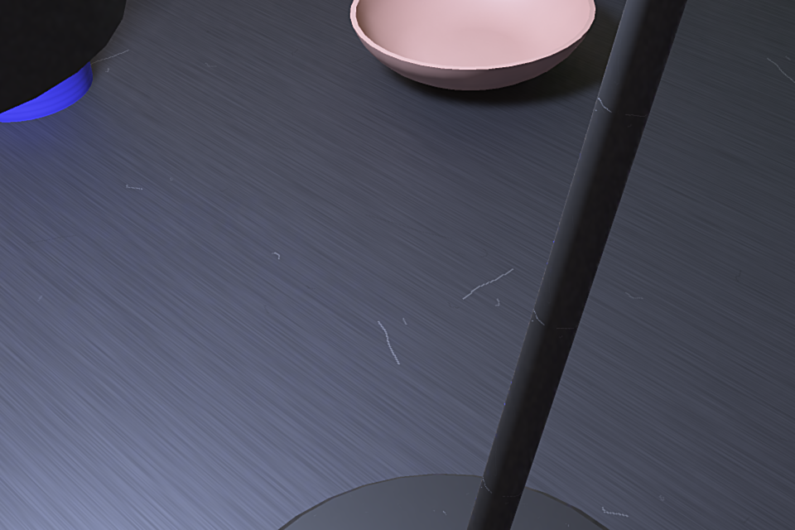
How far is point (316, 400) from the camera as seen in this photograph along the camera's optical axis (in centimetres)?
50.6

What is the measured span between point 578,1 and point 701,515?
352 mm

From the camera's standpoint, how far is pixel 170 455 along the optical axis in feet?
1.594

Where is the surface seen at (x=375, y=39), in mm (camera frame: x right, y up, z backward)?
(-12, 128, -705)

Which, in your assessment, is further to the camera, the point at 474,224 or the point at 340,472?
the point at 474,224

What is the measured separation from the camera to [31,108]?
680mm

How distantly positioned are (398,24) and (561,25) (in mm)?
95

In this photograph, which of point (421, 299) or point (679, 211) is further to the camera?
point (679, 211)

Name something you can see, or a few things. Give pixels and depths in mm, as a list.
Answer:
- bowl (471, 38): 725 mm

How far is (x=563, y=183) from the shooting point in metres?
0.616

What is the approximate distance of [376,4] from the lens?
0.723 metres

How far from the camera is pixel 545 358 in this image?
1.019 ft

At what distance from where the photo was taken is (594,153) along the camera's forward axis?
27.7 cm

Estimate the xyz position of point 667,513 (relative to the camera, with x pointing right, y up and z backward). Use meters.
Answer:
(0.099, -0.091, -0.453)

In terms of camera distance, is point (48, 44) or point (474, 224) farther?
point (474, 224)

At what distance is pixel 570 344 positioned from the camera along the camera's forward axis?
0.311 meters

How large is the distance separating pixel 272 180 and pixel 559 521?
0.267 m

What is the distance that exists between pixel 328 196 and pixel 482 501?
29.3cm
